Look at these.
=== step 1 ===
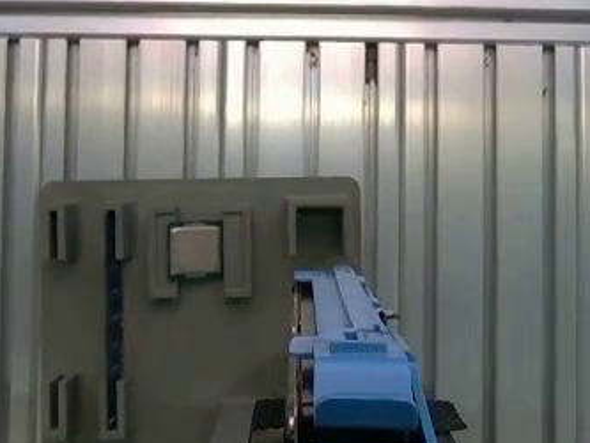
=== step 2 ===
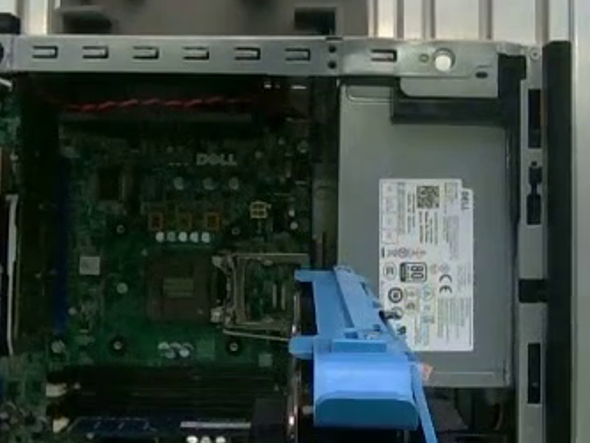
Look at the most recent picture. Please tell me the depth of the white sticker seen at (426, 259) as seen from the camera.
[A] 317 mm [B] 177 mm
A
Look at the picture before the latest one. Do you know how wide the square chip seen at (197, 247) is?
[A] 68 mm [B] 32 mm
B
